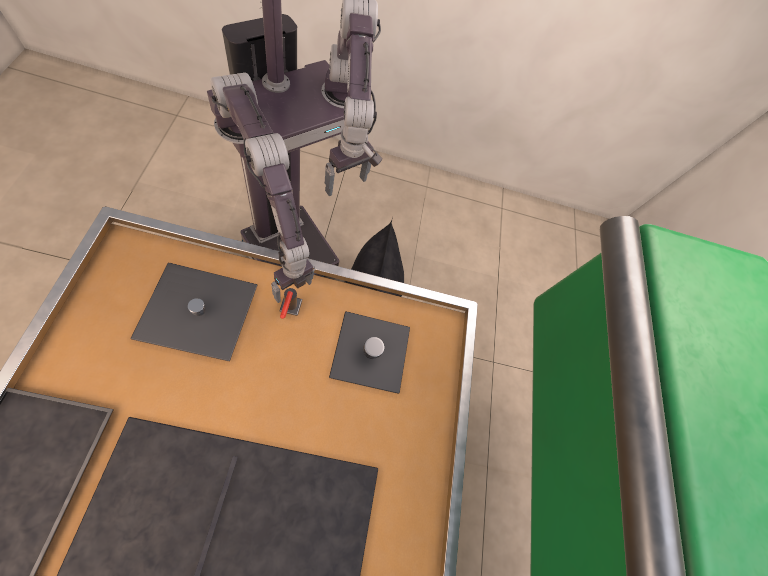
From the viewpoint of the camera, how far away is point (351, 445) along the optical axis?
51.14 inches

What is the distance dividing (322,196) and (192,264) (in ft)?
4.419

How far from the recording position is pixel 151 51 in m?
2.496

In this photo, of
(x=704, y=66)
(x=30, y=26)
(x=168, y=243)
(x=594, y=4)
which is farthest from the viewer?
(x=30, y=26)

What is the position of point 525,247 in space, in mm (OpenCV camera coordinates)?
(1025, -293, 2814)

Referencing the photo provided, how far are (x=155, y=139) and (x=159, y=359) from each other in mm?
1921

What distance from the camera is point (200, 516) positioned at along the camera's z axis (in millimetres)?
1131

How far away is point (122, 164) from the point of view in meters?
2.442

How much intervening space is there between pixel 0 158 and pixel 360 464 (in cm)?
276.9

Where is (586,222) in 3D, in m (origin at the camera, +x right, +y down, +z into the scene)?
(1.582, -0.512, 3.035)

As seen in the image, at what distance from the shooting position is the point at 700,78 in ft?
6.713

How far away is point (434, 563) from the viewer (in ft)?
3.965

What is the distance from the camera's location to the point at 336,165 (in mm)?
1027

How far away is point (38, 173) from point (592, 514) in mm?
3174

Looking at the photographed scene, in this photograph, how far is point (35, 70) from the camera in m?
2.596

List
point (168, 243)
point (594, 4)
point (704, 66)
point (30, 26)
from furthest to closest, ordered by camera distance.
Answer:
point (30, 26) > point (704, 66) > point (594, 4) > point (168, 243)

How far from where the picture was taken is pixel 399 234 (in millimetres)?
2643

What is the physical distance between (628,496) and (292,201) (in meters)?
1.011

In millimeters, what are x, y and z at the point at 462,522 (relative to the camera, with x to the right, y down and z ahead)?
(404, 1207, 2000)

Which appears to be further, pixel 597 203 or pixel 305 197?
pixel 597 203

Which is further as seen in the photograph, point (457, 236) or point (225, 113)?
point (457, 236)

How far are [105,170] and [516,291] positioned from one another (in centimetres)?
273.9

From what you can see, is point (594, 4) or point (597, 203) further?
point (597, 203)
